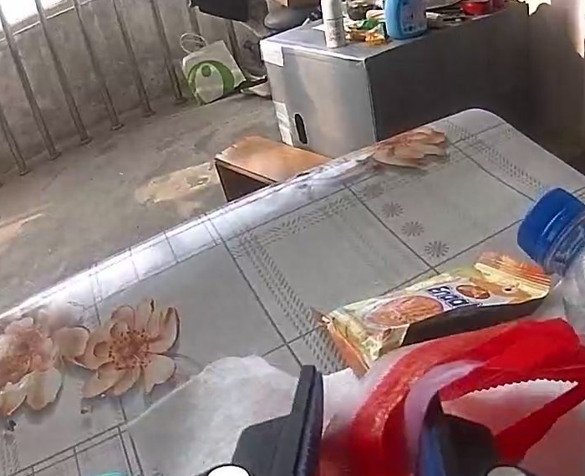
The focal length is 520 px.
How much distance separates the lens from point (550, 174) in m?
0.34

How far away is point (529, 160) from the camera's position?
35.9 centimetres

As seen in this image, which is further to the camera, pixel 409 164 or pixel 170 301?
pixel 409 164

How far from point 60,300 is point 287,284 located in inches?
6.43

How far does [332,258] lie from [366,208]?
52 mm

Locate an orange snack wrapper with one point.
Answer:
[433,313]

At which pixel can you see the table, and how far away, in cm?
(274, 242), 33.6 cm

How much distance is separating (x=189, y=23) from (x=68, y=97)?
58.7cm

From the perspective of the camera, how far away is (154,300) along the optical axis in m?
0.32

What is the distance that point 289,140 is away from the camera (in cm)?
123.0

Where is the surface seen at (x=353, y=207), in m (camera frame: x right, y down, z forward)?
(0.042, -0.020, 0.349)

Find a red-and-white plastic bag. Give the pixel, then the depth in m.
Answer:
[466,376], 0.098 m

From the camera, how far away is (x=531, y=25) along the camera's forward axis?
1.20 metres

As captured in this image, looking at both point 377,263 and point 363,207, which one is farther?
point 363,207

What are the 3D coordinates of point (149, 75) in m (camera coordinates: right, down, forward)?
(-0.620, -0.686, 2.066)

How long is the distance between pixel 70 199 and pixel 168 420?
1671 millimetres

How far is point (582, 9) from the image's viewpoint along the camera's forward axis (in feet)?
3.37

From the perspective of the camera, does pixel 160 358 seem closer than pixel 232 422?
No

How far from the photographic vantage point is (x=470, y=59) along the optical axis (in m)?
1.02

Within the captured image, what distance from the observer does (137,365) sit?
0.28 metres
